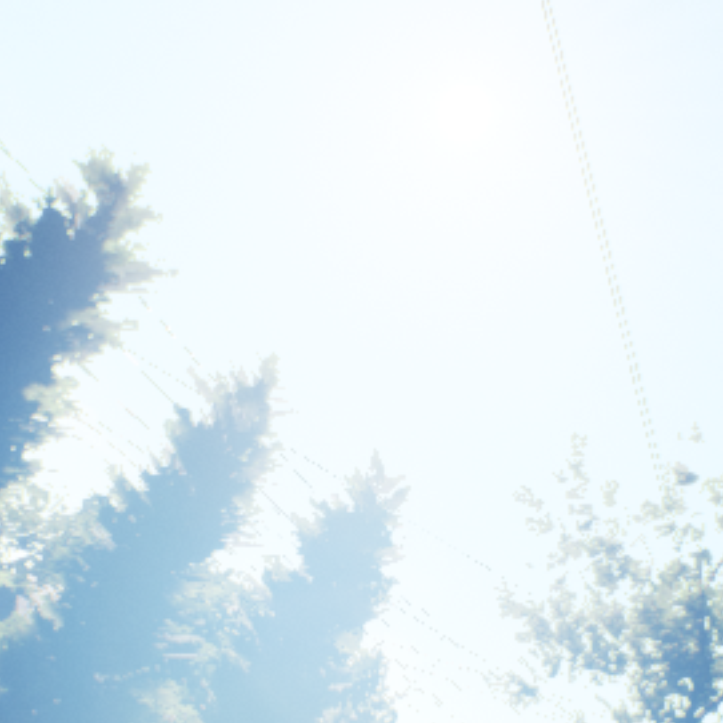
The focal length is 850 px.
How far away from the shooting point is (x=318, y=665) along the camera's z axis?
2180 cm

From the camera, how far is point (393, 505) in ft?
81.4

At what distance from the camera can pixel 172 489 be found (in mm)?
18152

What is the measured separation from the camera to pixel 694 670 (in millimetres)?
31871

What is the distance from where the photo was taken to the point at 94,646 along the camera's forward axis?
56.8ft

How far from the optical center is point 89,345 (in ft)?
55.3

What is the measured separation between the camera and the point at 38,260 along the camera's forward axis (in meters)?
15.3

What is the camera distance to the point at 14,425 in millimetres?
15415

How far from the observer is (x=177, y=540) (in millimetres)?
18356
